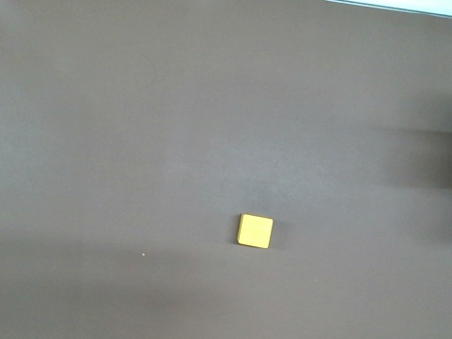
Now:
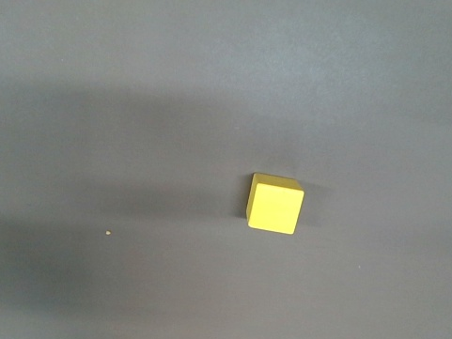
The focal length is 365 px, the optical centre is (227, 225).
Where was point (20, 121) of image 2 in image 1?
[95, 181]
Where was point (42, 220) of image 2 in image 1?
[98, 246]
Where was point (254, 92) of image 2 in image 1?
[240, 164]
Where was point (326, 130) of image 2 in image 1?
[285, 186]
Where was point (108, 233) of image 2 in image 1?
[142, 255]
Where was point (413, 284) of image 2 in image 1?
[355, 292]
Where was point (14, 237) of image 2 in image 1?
[76, 259]
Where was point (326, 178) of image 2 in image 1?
[288, 217]
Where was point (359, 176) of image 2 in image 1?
[308, 215]
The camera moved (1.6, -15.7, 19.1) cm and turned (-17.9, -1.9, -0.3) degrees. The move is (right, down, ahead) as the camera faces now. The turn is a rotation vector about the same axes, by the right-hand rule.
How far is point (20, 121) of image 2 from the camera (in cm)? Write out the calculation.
Same point in image 1: (95, 181)
Lens distortion: small
With the camera's turn undone = (95, 181) rotated by (17.9, 1.9, 0.3) degrees = (98, 57)
Parallax in x = 98 - 20 = 78 px
Pixels from centre = 98 - 227 = -129 px
Depth = (focal length * move right - pixels from centre * move ahead) / parallax = (365 * 1.6 - (-129) * 19.1) / 78 = (584 - (-2463.9)) / 78 = 3047.9 / 78 = 39.1 cm
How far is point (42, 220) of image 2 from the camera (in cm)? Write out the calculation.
Same point in image 1: (98, 246)
Lens distortion: small
With the camera's turn undone = (98, 246) rotated by (17.9, 1.9, 0.3) degrees = (108, 130)
Parallax in y = 130 - 220 = -90 px
Pixels from centre = 130 - 225 = -95 px
Depth = (focal length * move down - pixels from centre * move ahead) / parallax = (365 * (-15.7) - (-95) * 19.1) / (-90) = (-5730.5 - (-1814.5)) / (-90) = -3916 / (-90) = 43.5 cm
